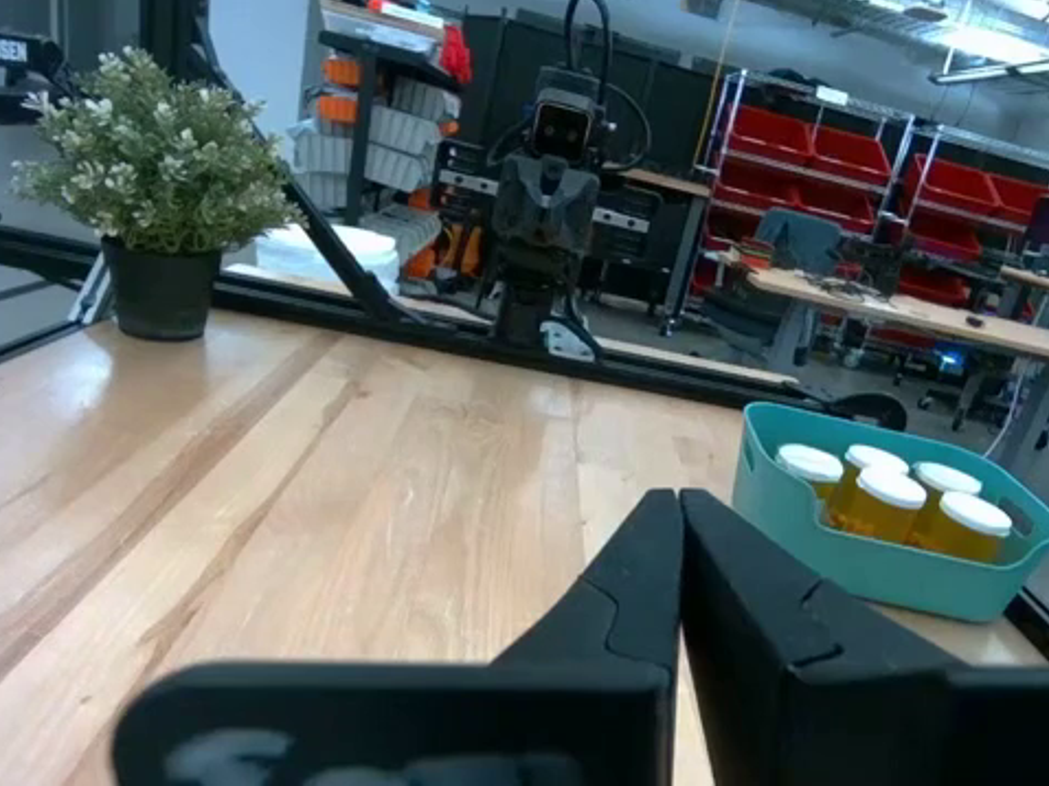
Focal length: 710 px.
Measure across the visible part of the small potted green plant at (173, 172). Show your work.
True size ≈ 15.9 cm
Edge pixels: (97, 230), (258, 109)
Apparent size = √((258 − 97)² + (230 − 109)²) = 201 px
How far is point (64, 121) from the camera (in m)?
0.508
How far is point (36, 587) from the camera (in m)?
0.312
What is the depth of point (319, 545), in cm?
38.8
